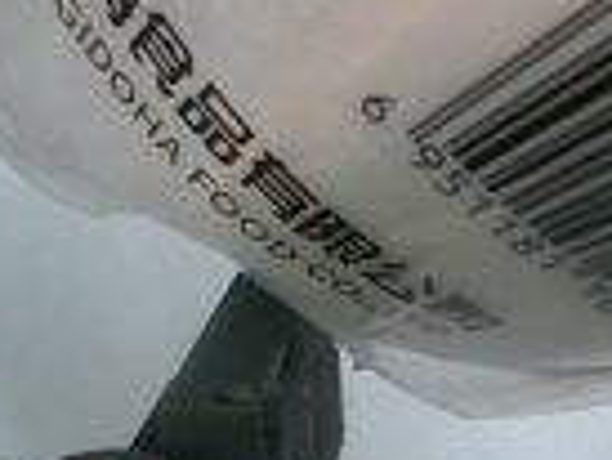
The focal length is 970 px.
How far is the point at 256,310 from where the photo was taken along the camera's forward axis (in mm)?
92

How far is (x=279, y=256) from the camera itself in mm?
81

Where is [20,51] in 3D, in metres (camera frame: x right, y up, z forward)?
(-0.023, 0.014, 0.084)

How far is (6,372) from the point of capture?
0.250 m

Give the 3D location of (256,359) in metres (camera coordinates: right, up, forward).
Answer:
(-0.004, -0.011, 0.082)

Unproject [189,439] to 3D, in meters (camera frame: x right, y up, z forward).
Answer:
(-0.008, -0.016, 0.075)

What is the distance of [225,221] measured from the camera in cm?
8.1

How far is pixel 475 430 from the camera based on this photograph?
0.199 m

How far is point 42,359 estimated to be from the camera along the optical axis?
24.9 centimetres

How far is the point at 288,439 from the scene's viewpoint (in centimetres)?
8.0

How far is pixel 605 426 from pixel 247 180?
0.138 metres

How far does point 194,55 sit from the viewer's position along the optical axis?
0.236ft

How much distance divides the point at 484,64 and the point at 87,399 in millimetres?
198

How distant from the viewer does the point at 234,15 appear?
67 millimetres

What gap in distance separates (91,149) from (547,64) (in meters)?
0.045
